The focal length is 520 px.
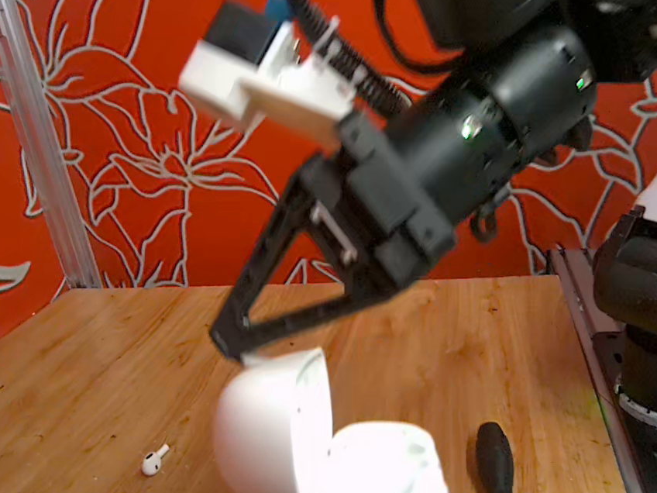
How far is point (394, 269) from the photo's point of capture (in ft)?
0.669

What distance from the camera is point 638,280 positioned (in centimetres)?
34.3

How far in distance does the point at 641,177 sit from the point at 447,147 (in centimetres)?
54.8

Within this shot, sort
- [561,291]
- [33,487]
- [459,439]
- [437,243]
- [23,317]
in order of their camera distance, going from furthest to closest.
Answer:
[23,317] → [561,291] → [33,487] → [459,439] → [437,243]

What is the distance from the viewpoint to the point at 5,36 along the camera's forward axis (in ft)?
2.487

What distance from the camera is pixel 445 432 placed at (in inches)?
16.76

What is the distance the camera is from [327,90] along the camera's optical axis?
0.228 meters

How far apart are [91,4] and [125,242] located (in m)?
0.328

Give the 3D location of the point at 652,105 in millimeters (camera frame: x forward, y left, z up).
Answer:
(603, -402, 162)

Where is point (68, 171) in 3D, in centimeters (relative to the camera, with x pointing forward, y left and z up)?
(84.4, 39.4, 10.9)

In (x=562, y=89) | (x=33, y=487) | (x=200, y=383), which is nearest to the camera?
(x=562, y=89)

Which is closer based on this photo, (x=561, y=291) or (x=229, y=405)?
(x=229, y=405)

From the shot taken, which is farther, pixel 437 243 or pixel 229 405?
pixel 437 243

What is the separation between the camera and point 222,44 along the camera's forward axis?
0.235 m

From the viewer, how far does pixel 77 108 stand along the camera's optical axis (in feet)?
2.629

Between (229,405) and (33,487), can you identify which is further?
(33,487)

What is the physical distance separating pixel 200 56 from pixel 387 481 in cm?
20.3

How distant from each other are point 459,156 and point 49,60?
75.0cm

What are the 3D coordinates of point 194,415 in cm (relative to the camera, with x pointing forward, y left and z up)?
(50.6, 12.1, -14.7)

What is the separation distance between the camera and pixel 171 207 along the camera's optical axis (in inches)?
32.40

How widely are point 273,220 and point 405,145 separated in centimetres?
6.4

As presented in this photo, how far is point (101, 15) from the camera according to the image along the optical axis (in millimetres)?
738

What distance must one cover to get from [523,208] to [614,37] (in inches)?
19.11
